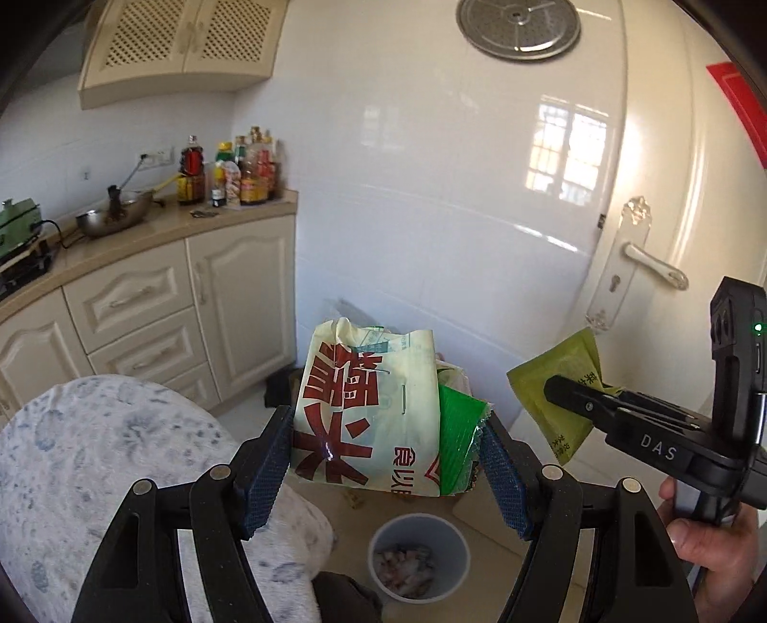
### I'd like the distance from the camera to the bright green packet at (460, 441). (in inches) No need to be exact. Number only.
4

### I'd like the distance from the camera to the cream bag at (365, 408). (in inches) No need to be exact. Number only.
5

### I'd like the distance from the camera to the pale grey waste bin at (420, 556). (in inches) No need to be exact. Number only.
28

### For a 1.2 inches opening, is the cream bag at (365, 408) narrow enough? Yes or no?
No.

